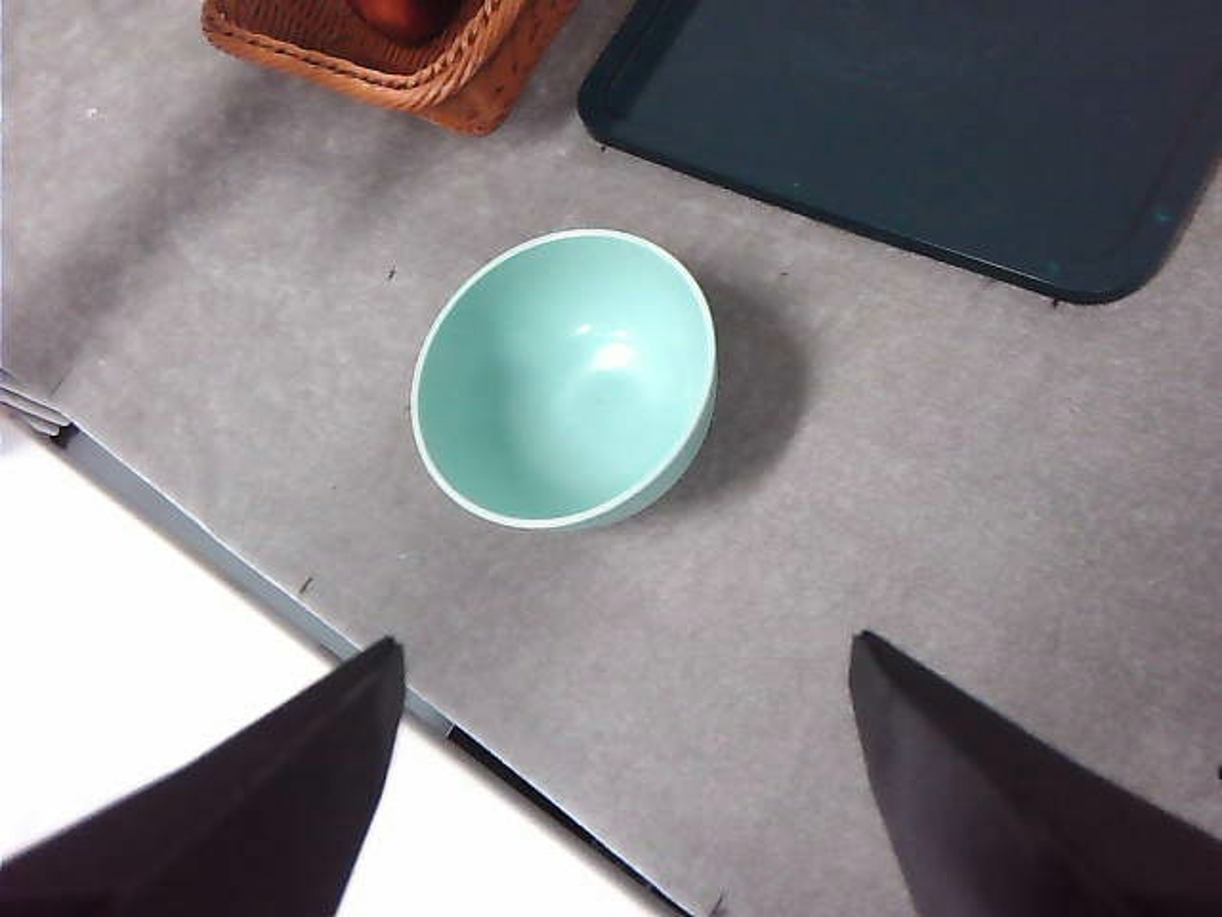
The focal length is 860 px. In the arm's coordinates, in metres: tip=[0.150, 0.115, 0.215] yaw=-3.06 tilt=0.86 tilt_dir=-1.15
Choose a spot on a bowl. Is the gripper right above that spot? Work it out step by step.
Bowl: pixel (566, 377)
Spot straight below the gripper: (832, 769)
Gap right in the image ~ -0.095 m
Gap up in the image ~ 0.157 m
Image right, in the arm's axes = (cos(yaw), sin(yaw)) = (cos(-3.06), sin(-3.06)) = (-0.997, -0.082)
Image up, in the arm's axes = (-sin(yaw), cos(yaw)) = (0.082, -0.997)
Move = gap right * image right + gap up * image up = -0.095 * (-0.997, -0.082) + 0.157 * (0.082, -0.997) = (0.108, -0.149) m
New position = tip + move = (0.150, 0.115) + (0.108, -0.149) = (0.258, -0.034) m
Distance to move = sqrt(0.108**2 + (-0.149)**2) = 0.184 m
Lined up (within 0.02 m)? 0.184 >= 0.02, so no
